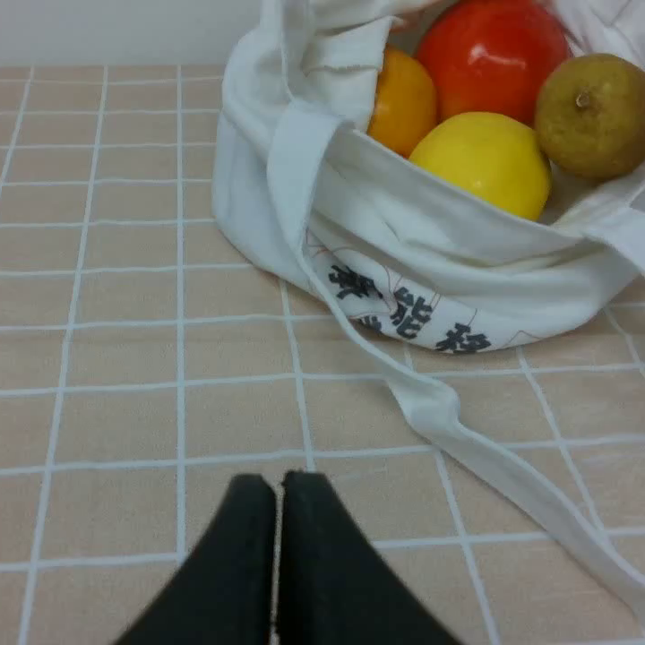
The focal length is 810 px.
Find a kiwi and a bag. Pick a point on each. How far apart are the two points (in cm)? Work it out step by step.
Kiwi: at (596, 110), depth ≈ 33.1 cm
Bag: at (428, 267), depth ≈ 32.8 cm
Difference in the image plane ≈ 9.3 cm
Depth difference = 33.1 − 32.8 = 0.3 cm
Straight-line distance = √(difference in the image plane² + depth difference²) = √(9.3² + 0.3²) = 9.3 cm
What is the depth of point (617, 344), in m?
0.36
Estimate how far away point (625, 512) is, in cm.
29.3
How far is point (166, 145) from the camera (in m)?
0.48
